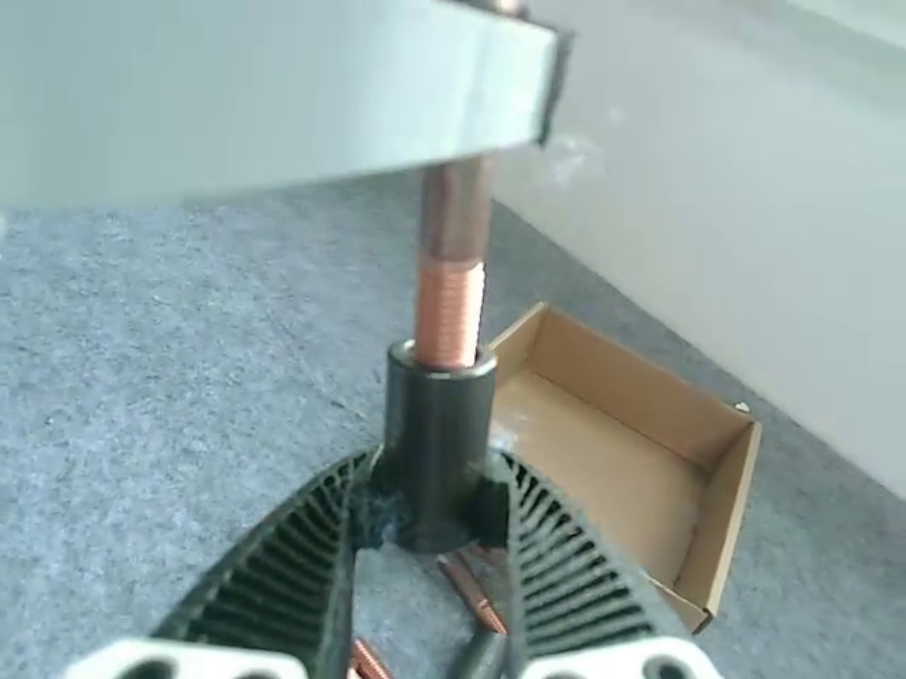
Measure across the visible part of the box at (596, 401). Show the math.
Physical size ≈ 16.1 cm
Opposite edges: (515, 322), (735, 536)
Size in the image = sqrt((735 - 515)^2 + (536 - 322)^2) = 307 px
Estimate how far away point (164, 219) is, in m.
0.459
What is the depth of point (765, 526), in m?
0.379
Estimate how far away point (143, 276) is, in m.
0.403
